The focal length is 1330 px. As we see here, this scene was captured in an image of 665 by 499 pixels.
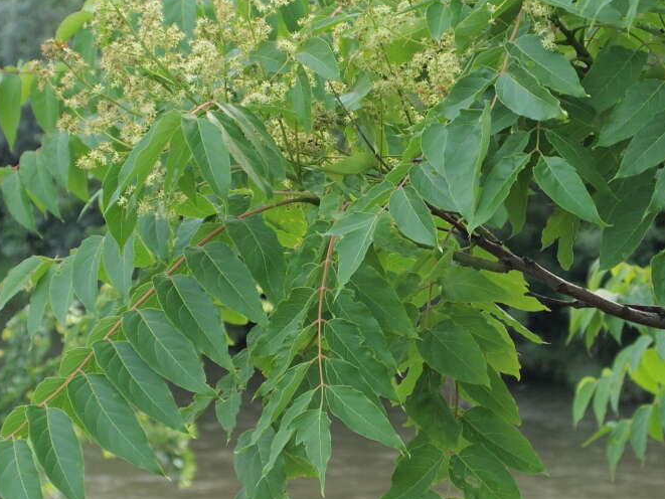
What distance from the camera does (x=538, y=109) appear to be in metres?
1.45

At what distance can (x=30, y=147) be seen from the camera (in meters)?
25.8

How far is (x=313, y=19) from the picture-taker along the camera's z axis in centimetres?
190

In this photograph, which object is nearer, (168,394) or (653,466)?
(168,394)

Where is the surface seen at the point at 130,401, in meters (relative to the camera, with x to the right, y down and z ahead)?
(-0.26, 0.19, 1.75)

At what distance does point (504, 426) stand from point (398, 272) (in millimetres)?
269

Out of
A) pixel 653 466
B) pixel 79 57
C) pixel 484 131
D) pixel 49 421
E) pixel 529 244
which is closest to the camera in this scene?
pixel 484 131

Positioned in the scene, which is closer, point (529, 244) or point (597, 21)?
point (597, 21)

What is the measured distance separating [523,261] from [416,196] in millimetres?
336

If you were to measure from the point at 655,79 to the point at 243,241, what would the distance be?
0.57 metres

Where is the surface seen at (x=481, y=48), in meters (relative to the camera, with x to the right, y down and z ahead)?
(0.18, -0.24, 1.61)

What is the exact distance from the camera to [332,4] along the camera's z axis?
2050 mm

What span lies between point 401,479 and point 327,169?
42 cm

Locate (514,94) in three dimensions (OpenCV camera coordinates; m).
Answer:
(0.20, -0.17, 1.48)

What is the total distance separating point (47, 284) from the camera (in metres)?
2.12

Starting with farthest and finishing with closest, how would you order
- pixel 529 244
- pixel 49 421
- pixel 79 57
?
pixel 529 244, pixel 79 57, pixel 49 421

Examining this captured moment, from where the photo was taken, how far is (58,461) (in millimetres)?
1680

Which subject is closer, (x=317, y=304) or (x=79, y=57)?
(x=317, y=304)

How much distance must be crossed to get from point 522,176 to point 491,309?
32 centimetres

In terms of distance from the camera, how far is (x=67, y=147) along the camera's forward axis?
2.23 metres

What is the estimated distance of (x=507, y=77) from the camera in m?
1.50

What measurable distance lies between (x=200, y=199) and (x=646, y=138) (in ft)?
2.18

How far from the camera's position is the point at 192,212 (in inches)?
76.5
